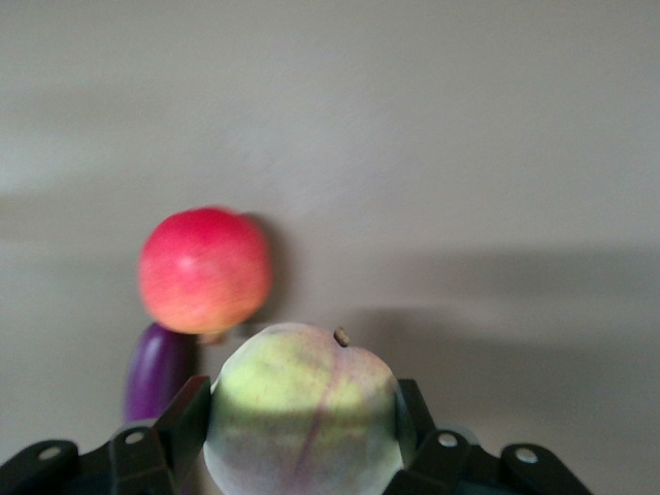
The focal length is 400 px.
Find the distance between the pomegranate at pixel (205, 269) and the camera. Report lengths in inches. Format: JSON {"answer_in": 8.4}
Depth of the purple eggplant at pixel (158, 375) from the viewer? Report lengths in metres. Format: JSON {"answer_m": 0.263}
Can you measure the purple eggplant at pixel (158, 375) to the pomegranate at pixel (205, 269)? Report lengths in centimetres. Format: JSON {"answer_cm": 10.0}
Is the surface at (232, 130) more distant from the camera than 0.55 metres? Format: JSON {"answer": false}
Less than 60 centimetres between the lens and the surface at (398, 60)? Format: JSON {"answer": true}
